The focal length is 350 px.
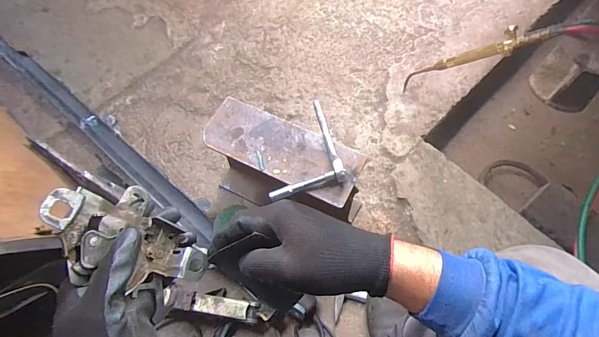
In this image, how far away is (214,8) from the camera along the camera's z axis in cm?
122.9

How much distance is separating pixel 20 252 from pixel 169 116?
1.735 feet

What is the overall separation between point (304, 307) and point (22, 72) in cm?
115.7

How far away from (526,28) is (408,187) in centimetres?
74.9

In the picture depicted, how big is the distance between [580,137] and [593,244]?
40.4 centimetres

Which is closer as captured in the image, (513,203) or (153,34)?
(513,203)

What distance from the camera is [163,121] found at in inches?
41.36

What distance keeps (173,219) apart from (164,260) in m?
0.041

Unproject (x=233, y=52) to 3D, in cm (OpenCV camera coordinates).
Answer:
(-21.5, -37.7, 114.9)

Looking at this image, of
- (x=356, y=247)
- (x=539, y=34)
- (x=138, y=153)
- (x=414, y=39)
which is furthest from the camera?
(x=414, y=39)

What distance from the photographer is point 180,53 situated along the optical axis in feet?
3.791

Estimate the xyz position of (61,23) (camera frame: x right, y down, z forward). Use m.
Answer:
(-0.824, -0.500, 1.224)

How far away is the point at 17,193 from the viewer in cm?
75.5

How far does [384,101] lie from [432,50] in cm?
25.4

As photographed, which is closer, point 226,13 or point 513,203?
point 513,203

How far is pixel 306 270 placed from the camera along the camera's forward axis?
293 millimetres

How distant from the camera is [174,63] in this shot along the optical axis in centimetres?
113.6

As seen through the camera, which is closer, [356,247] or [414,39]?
[356,247]

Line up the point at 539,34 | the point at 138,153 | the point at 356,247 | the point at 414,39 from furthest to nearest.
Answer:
the point at 414,39 > the point at 138,153 > the point at 539,34 > the point at 356,247

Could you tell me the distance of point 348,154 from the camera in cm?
70.1

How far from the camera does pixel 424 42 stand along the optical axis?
44.90 inches

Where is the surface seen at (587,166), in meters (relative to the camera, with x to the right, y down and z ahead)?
(0.869, -0.007, 1.069)

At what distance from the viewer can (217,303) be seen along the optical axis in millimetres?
748
